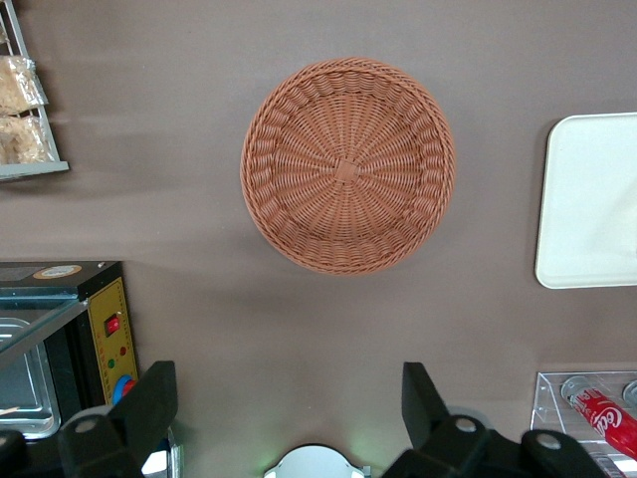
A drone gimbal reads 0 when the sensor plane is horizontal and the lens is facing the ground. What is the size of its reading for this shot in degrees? 14 degrees
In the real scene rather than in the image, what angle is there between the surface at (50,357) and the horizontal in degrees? 14 degrees
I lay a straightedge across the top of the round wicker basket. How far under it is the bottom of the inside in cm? 4.6 cm
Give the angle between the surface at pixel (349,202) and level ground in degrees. 0 degrees
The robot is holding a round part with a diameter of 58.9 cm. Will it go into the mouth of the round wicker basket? No
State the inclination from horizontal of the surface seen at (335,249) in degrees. 47 degrees
